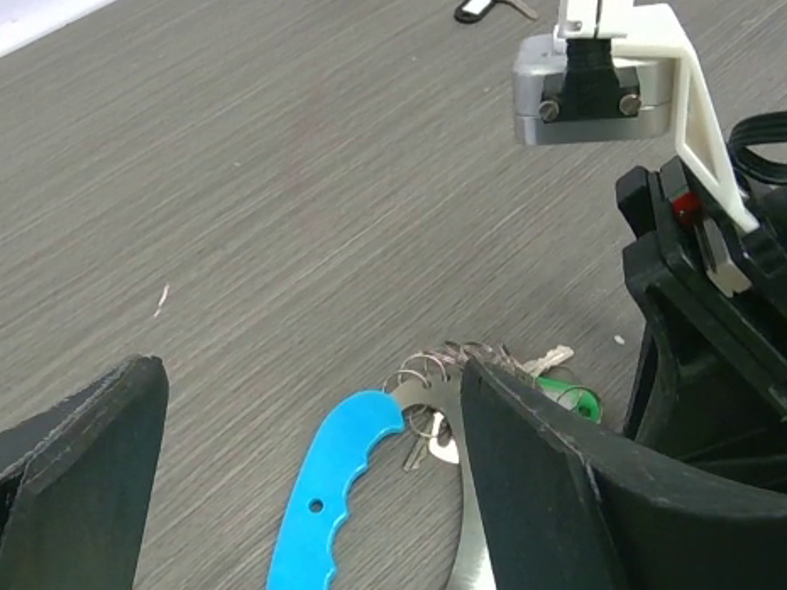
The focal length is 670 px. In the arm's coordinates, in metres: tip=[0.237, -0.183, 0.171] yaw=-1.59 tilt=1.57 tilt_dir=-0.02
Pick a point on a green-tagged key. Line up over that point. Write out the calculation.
Green-tagged key: pixel (566, 387)
Spot straight below the gripper: (370, 581)
Error right in the image ≈ 0.093 m
Error up in the image ≈ 0.080 m
Image right, in the arm's axes = (cos(yaw), sin(yaw)) = (cos(-1.59), sin(-1.59)) = (-0.019, -1.000)
Image up, in the arm's axes = (-sin(yaw), cos(yaw)) = (1.000, -0.019)
Move = error right × image right + error up × image up = 0.093 × (-0.019, -1.000) + 0.080 × (1.000, -0.019) = (0.078, -0.095) m
New position = tip + move = (0.237, -0.183) + (0.078, -0.095) = (0.315, -0.278) m
Distance to move = √(0.078² + (-0.095)²) = 0.123 m
Lined up before moving (within 0.02 m)? 0.123 ≥ 0.02, so no
